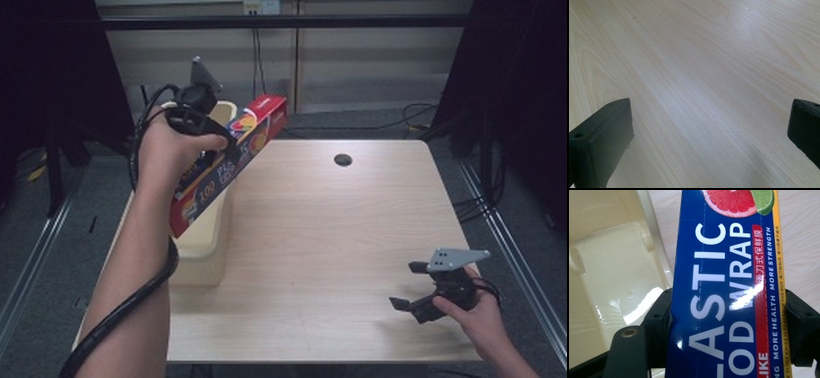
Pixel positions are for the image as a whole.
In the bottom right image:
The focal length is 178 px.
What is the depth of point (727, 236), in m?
0.092
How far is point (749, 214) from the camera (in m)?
0.096
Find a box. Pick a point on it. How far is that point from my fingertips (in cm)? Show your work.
Where the fingertips would meet: at (723, 300), depth ≈ 11.4 cm
Box: at (727, 284), depth ≈ 8.5 cm
Ahead = object depth - fingertip depth = 8.5 - 11.4 = -2.9 cm
Right of the fingertips ≈ 0.0 cm
Down from the fingertips ≈ -0.9 cm
Straight-line distance = √(ahead² + right² + down²) = √((-2.9)² + 0.0² + (-0.9)²) = 3.0 cm
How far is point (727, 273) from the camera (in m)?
0.086
